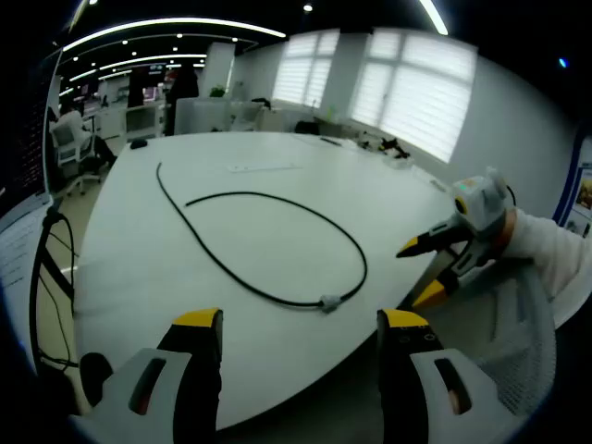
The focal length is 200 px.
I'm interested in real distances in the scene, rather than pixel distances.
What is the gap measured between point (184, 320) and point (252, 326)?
0.177m

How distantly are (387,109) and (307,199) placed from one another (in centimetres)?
248.5

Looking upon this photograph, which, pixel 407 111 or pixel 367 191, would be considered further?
pixel 407 111

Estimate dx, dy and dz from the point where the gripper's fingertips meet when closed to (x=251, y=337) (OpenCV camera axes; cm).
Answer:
(-6.7, 9.1, 10.7)

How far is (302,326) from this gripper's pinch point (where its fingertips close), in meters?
0.163

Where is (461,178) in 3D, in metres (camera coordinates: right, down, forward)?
(1.941, -0.534, 1.707)

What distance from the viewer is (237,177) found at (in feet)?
1.890

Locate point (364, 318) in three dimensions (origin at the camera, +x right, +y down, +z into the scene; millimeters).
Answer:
(107, 154, 279)

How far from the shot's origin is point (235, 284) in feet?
0.933

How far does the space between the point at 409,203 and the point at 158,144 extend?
1200mm

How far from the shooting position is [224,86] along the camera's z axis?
4.188 meters

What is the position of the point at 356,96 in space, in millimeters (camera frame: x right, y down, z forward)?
(866, -1912, 2416)

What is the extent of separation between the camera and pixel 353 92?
2397mm

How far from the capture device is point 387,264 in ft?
1.318

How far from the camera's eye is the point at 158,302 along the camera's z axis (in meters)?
0.215

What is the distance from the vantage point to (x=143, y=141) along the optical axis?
66.6 cm

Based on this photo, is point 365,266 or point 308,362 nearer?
point 308,362

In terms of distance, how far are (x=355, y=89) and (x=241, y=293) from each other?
312.9 cm

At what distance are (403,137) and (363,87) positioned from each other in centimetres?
97.9

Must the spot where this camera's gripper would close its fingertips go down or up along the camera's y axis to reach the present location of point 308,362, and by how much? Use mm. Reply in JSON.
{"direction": "down", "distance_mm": 122}

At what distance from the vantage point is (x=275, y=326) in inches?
9.63

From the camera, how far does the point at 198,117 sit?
1.145 meters

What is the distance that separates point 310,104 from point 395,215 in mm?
3283

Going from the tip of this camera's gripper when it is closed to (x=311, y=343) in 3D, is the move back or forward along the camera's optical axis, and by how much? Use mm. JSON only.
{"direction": "forward", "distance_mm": 116}

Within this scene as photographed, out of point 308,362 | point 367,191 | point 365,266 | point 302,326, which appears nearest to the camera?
point 308,362

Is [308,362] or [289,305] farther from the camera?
[289,305]

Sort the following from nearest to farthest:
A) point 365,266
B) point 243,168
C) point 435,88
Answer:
point 365,266 < point 243,168 < point 435,88
